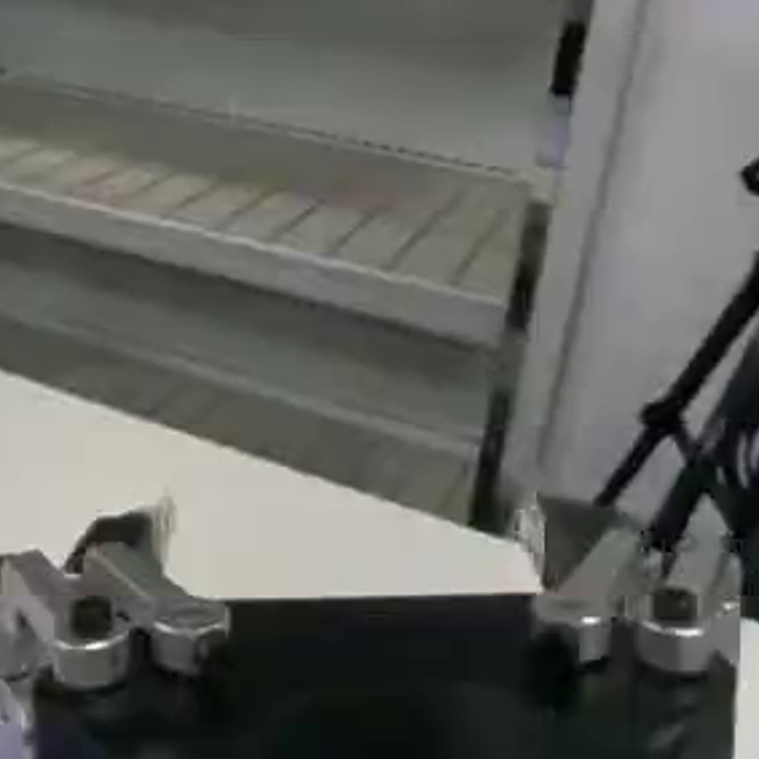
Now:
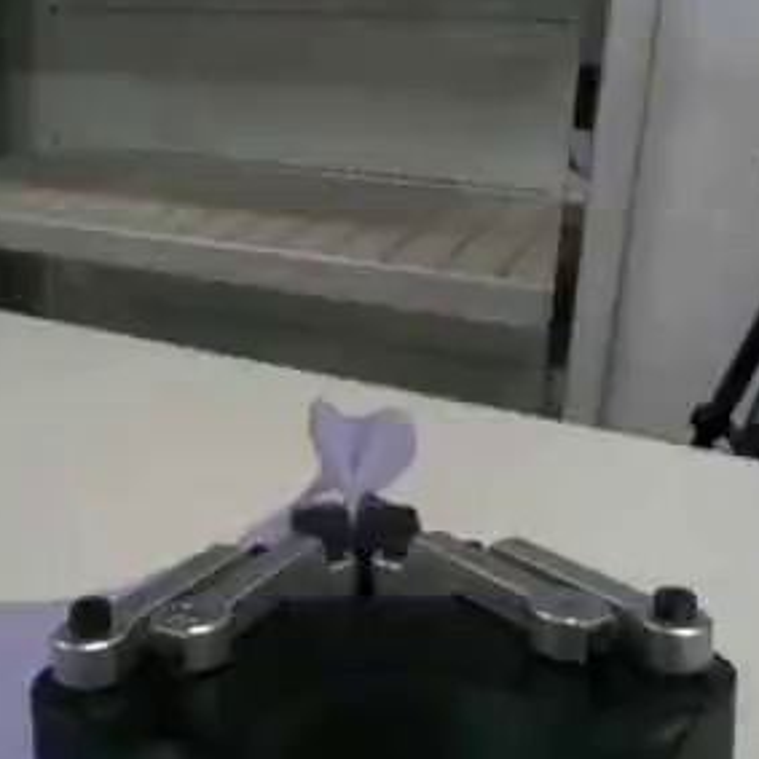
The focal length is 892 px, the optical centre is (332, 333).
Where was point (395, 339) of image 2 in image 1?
[347, 311]
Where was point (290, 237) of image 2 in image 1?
[239, 213]
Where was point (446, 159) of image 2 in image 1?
[412, 129]
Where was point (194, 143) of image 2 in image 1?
[149, 87]
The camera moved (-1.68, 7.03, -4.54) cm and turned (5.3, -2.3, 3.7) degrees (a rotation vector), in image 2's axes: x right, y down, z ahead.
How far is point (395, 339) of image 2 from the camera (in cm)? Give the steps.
Same point in image 1: (347, 311)
Lens distortion: small
With the camera's turn undone = (347, 311) rotated by (-5.3, 2.3, -3.7) degrees = (384, 392)
Shift in y = 392 - 339 = 53 px
Pixels from centre = 392 - 333 = 59 px
Depth = (focal length * move down - pixels from centre * move ahead) / shift = (892 * 7.03 - 59 * (-4.54)) / 53 = (6270.76 - (-267.86)) / 53 = 6538.62 / 53 = 123.4 cm
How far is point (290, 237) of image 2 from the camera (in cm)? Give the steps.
Same point in image 1: (239, 213)
Lens distortion: small
With the camera's turn undone = (239, 213) rotated by (-5.3, 2.3, -3.7) degrees = (271, 301)
Shift in y = 301 - 237 = 64 px
Pixels from centre = 301 - 333 = -32 px
Depth = (focal length * move down - pixels from centre * move ahead) / shift = (892 * 7.03 - (-32) * (-4.54)) / 64 = (6270.76 - 145.28) / 64 = 6125.48 / 64 = 95.7 cm
